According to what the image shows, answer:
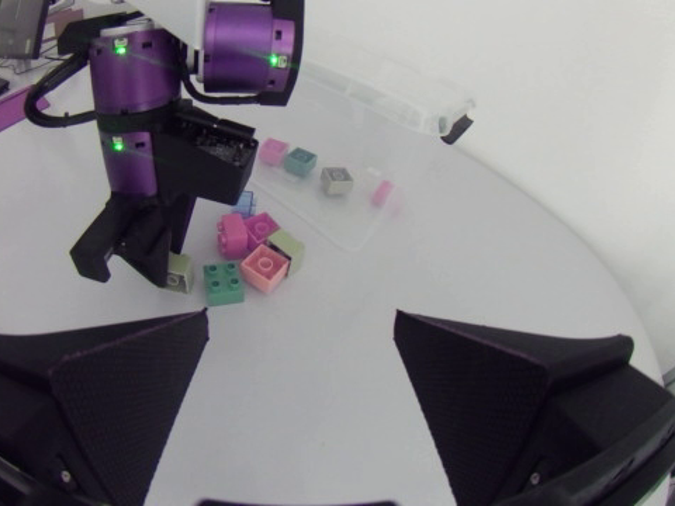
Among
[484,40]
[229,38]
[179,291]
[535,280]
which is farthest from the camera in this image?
[484,40]

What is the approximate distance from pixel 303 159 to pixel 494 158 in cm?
43.6

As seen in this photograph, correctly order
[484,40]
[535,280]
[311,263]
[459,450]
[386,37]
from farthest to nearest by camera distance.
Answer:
[386,37], [484,40], [535,280], [311,263], [459,450]

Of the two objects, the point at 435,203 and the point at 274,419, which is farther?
the point at 435,203

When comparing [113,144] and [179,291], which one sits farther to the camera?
[179,291]

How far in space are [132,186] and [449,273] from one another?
33.2cm

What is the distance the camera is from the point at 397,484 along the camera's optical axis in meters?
0.197

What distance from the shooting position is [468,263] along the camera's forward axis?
384 mm

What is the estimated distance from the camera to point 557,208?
1.860 feet

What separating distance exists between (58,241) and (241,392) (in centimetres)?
25.0

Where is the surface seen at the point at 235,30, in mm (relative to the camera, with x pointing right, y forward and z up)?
(-50, 129, 114)

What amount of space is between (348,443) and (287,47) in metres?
0.266

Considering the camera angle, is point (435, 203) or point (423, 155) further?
point (423, 155)

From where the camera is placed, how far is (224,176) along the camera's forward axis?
166mm

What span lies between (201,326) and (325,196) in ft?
1.033

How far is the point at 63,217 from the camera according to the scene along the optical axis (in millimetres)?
261

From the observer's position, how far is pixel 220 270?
261mm

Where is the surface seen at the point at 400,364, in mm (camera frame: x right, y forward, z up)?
(57, 269, -99)

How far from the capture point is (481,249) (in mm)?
410

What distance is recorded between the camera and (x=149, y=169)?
16.0cm

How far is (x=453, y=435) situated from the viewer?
70mm

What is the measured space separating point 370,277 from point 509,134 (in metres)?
0.470

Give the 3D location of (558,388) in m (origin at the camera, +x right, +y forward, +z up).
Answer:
(0.037, 0.040, -0.023)
